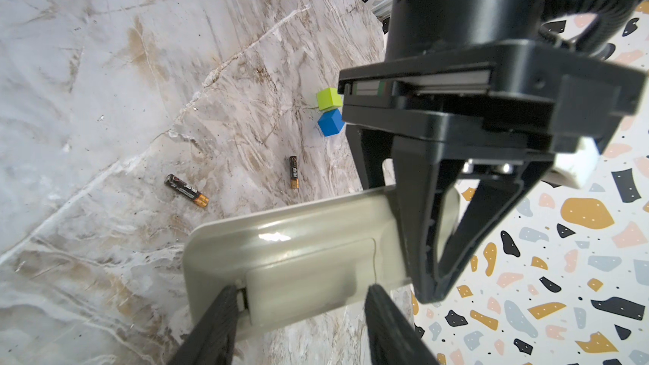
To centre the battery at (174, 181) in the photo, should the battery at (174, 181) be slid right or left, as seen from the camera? right
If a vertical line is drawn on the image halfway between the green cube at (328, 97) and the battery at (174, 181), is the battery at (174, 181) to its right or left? left
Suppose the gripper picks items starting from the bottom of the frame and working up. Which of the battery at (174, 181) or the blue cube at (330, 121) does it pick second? the blue cube
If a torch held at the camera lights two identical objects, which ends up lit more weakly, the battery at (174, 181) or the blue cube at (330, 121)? the blue cube
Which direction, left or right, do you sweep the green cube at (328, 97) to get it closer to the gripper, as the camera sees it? left
